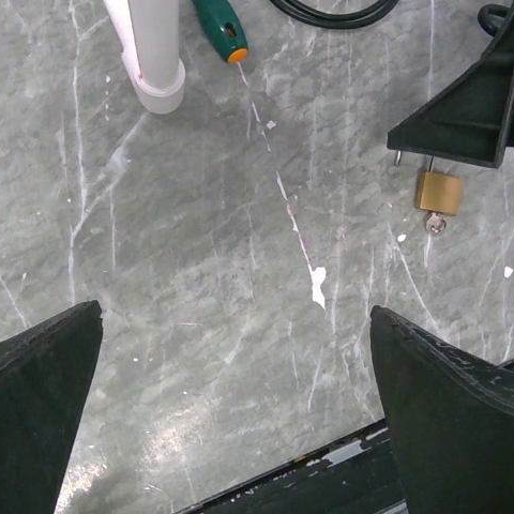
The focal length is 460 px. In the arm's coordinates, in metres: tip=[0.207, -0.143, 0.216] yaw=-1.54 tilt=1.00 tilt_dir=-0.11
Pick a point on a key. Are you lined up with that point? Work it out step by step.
Key: at (436, 224)
Spot straight below the gripper: (186, 307)
Error right in the image ~ 0.208 m
Error up in the image ~ 0.072 m
Image right, in the arm's axes = (cos(yaw), sin(yaw)) = (cos(-1.54), sin(-1.54)) = (0.031, -1.000)
Image up, in the arm's axes = (-sin(yaw), cos(yaw)) = (1.000, 0.031)
Move = error right * image right + error up * image up = 0.208 * (0.031, -1.000) + 0.072 * (1.000, 0.031) = (0.078, -0.206) m
Target = tip + move = (0.207, -0.143) + (0.078, -0.206) = (0.285, -0.349) m
Length of the move = sqrt(0.078**2 + (-0.206)**2) = 0.220 m
Lined up (within 0.02 m)? 0.220 >= 0.02, so no
